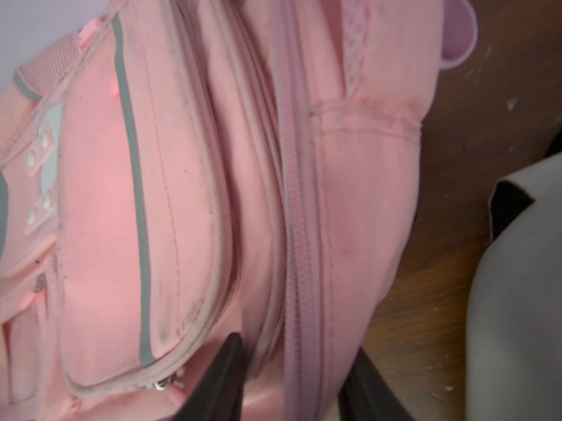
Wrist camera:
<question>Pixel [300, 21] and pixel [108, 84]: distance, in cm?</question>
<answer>12.4</answer>
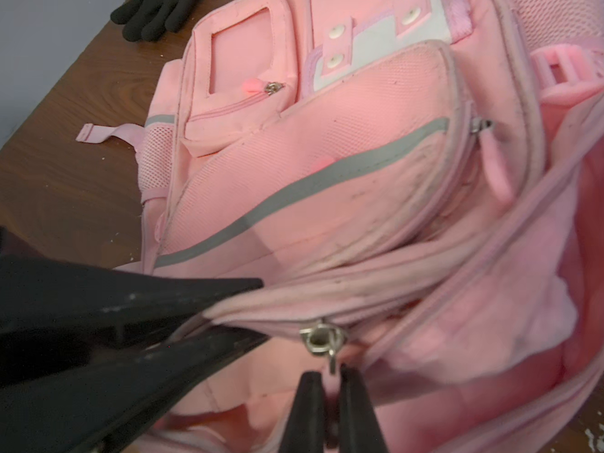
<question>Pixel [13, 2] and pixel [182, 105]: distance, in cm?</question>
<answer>44.1</answer>
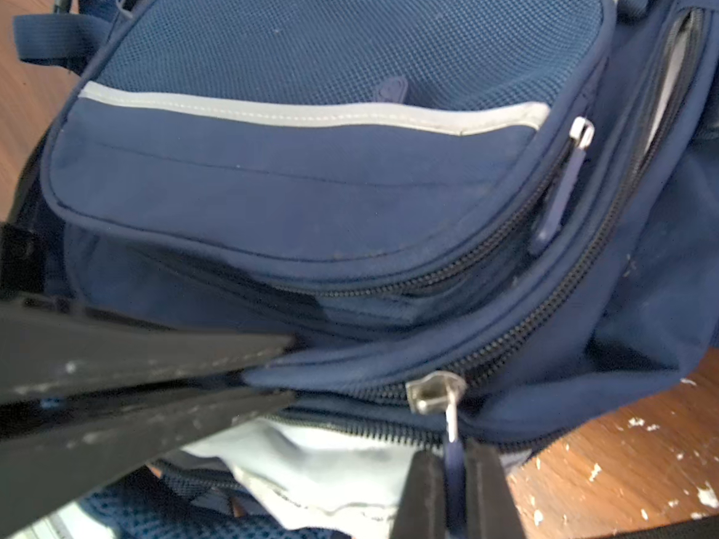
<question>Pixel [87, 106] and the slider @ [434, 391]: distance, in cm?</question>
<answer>18.1</answer>
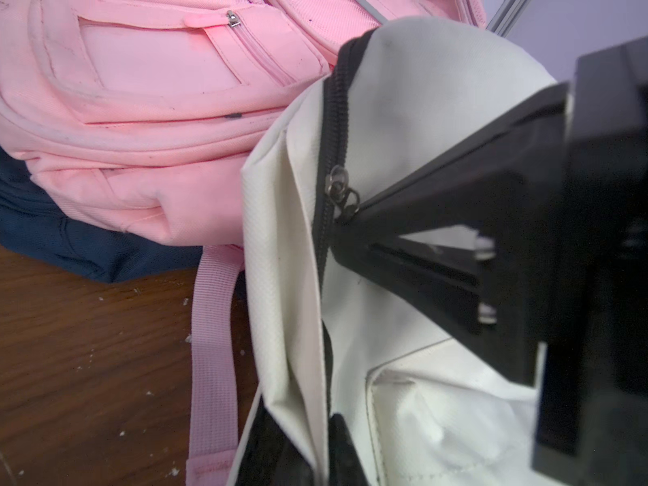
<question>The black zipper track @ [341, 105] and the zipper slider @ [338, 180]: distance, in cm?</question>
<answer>2.8</answer>
